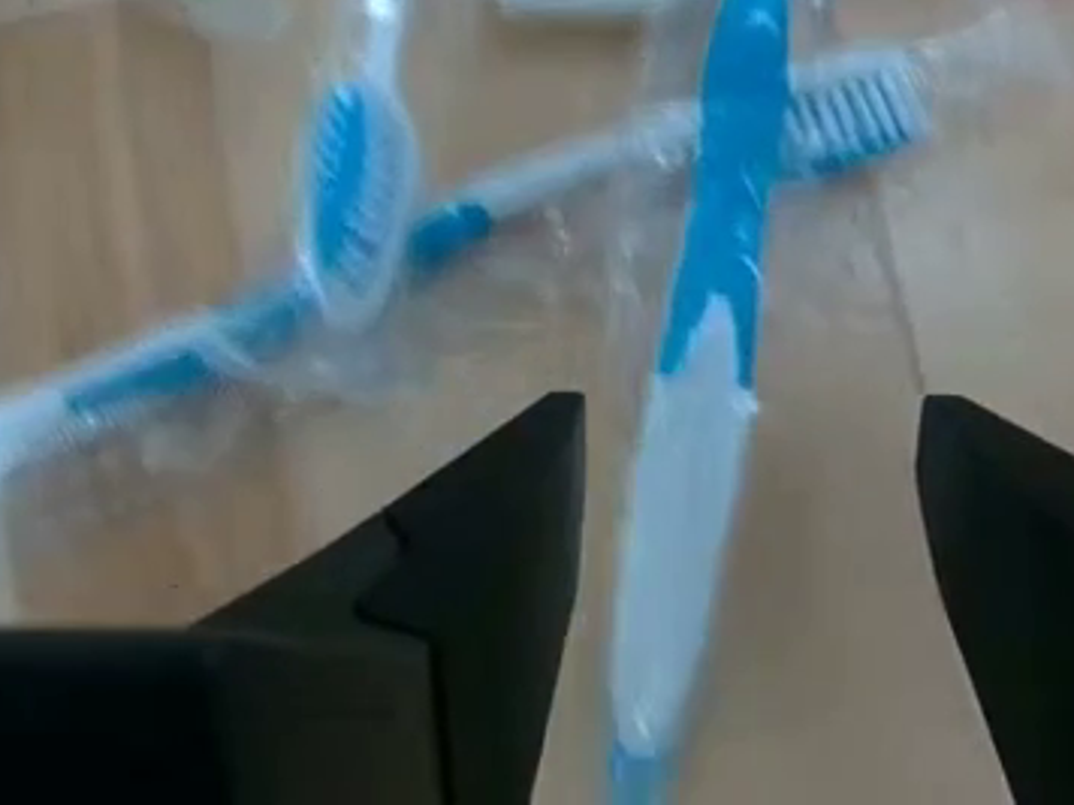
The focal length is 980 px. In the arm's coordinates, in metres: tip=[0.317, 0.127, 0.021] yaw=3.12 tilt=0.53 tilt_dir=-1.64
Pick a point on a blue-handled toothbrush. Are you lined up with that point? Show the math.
Blue-handled toothbrush: at (707, 293)
Where the gripper would land: (736, 430)
Offset right in the picture ~ -0.004 m
Offset up in the picture ~ 0.018 m
Picture right, in the arm's axes = (cos(yaw), sin(yaw)) = (cos(3.12), sin(3.12)) = (-1.000, 0.022)
Picture up, in the arm's axes = (-sin(yaw), cos(yaw)) = (-0.022, -1.000)
Move = offset right * picture right + offset up * picture up = -0.004 * (-1.000, 0.022) + 0.018 * (-0.022, -1.000) = (0.004, -0.018) m
New position = tip + move = (0.317, 0.127) + (0.004, -0.018) = (0.321, 0.109) m
Length of the move = sqrt(0.004**2 + (-0.018)**2) = 0.018 m
Lined up (within 0.02 m)? 0.018 < 0.02, so yes
